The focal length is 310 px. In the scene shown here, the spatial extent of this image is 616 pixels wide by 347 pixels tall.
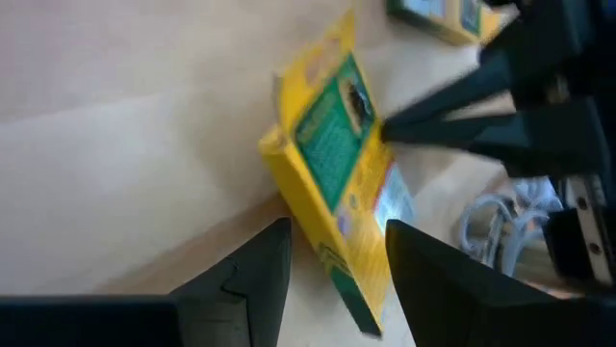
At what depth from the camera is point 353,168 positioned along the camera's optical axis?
4.58 inches

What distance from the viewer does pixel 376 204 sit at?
0.13 metres

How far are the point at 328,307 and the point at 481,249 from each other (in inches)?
5.90

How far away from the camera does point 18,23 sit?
0.06 meters

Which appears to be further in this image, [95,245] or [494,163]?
[494,163]

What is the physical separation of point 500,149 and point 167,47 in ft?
0.44

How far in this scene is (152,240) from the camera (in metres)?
0.09

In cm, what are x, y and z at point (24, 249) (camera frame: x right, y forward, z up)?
(-6.3, 6.7, -1.6)

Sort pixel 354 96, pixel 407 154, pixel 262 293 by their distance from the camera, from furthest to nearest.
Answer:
pixel 407 154, pixel 354 96, pixel 262 293

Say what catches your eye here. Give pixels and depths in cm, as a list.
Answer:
- tilted yellow box [339,193]: 10.6 cm

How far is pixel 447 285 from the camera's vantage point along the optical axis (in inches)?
2.65

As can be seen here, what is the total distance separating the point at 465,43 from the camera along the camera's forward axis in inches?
8.16

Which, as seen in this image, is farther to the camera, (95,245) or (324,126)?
(324,126)

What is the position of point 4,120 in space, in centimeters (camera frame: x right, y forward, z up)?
(-6.3, 6.4, 1.2)

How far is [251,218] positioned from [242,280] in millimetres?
44

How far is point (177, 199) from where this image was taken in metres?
0.09

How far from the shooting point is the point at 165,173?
86 mm

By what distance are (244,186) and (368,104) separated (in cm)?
6.5
